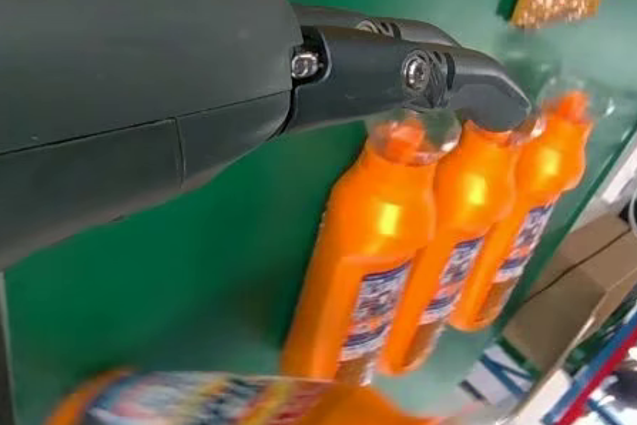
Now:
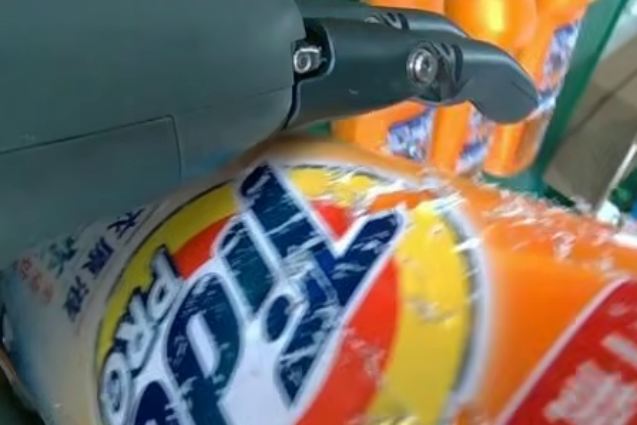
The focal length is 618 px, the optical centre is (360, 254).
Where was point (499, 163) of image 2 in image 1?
[463, 318]
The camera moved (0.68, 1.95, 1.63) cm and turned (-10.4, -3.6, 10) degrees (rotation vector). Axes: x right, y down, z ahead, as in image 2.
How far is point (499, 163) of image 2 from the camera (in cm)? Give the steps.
In image 1: (463, 318)
Lens distortion: small
With the camera's turn undone = (463, 318) rotated by (10.4, 3.6, -10) degrees = (503, 184)
Disparity in y = 184 - 163 = 21 px
Pixels from centre = 184 - 254 = -70 px
Depth = (focal length * move down - pixels from centre * move ahead) / disparity = (618 * 1.95 - (-70) * 1.63) / 21 = (1205.1 - (-114.1)) / 21 = 1319.2 / 21 = 62.8 cm
